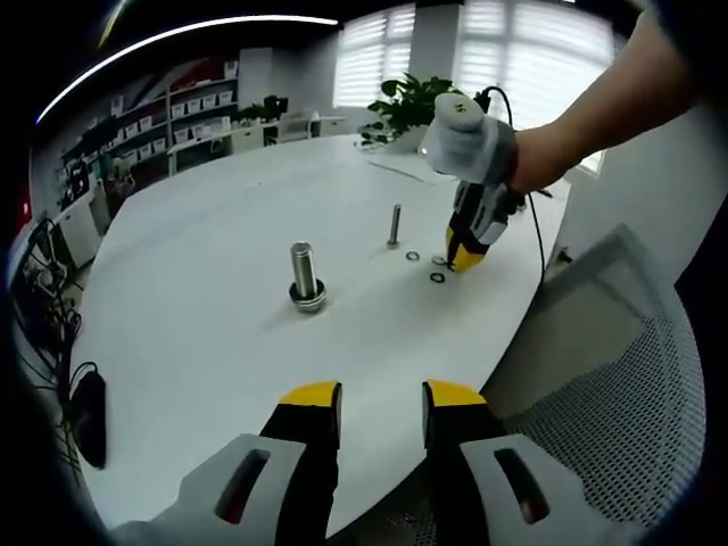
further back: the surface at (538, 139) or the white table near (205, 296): The white table near (205, 296).
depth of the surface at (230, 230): 34.5 centimeters.
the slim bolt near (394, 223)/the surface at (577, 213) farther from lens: The surface at (577, 213).
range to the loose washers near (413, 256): 32.1 centimeters.
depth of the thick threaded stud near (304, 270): 20.4 centimeters.
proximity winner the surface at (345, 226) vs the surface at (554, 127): The surface at (554, 127).
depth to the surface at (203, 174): 64.1 centimeters.
